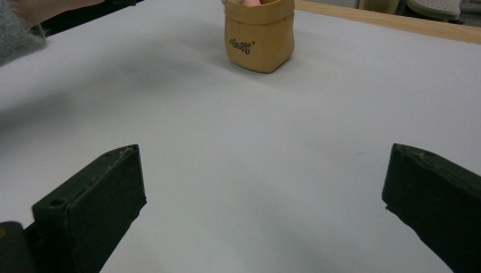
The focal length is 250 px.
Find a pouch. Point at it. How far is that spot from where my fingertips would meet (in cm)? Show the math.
Where the fingertips would meet: pixel (259, 150), depth ≈ 11.2 cm
Pouch: pixel (259, 34), depth ≈ 25.8 cm
Ahead = object depth - fingertip depth = 25.8 - 11.2 = 14.6 cm
Right of the fingertips ≈ 1.1 cm
Down from the fingertips ≈ -11.3 cm
Straight-line distance = sqrt(ahead^2 + right^2 + down^2) = sqrt(14.6^2 + 1.1^2 + (-11.3)^2) = 18.5 cm
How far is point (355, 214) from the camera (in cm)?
15.9
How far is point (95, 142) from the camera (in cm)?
24.4
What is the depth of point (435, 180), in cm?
6.9
